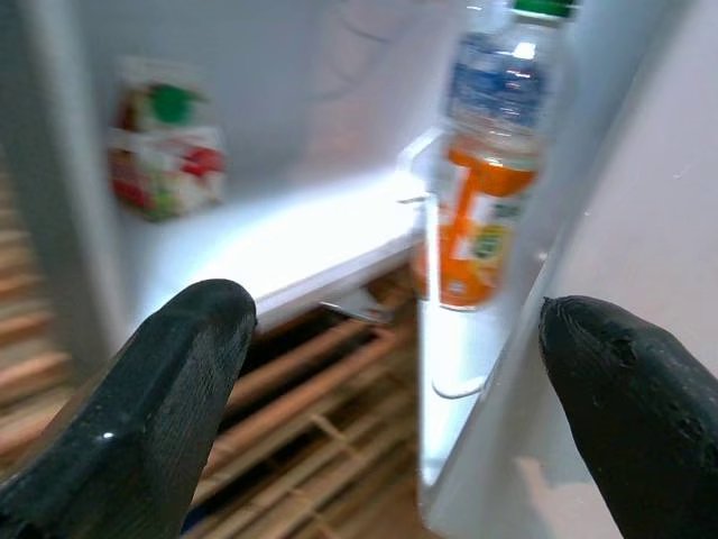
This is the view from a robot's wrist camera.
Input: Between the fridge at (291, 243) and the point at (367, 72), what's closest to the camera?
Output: fridge at (291, 243)
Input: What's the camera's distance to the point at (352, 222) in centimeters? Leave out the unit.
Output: 40
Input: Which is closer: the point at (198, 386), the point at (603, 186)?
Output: point at (198, 386)
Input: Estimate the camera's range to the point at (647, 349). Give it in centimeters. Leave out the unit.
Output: 7
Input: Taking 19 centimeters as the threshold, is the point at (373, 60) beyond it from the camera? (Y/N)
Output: Y
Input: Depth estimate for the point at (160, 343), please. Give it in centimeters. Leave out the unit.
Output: 7
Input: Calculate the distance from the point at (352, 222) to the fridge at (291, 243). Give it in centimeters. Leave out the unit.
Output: 6
